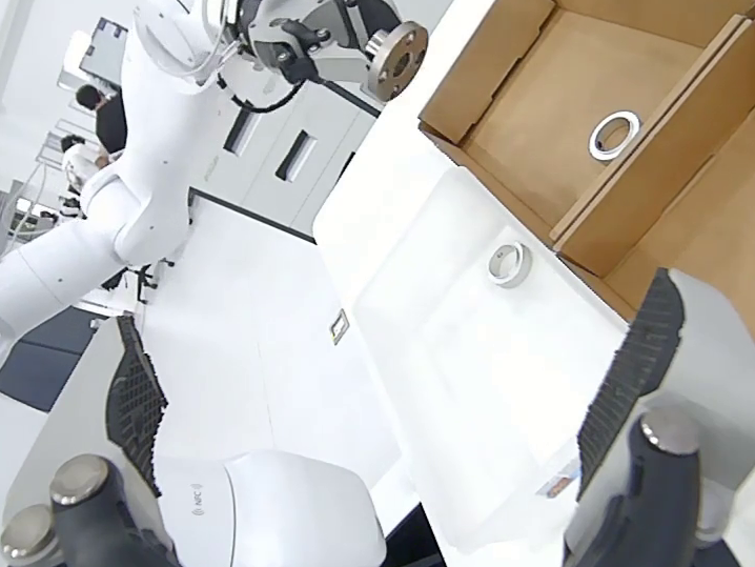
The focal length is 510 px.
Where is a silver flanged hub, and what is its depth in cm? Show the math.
Location: (396, 51)
Opposite edges: (396, 95), (398, 27)
Span in pixels = √((398 − 396)² + (95 − 27)²) = 68 px
True span ≈ 4.3 cm
Distance = focal length × true span ÷ span in pixels = 510 × 4.3 ÷ 68 = 32.2 cm
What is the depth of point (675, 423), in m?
0.071
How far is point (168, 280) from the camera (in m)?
5.220
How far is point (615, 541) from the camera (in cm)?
6.2
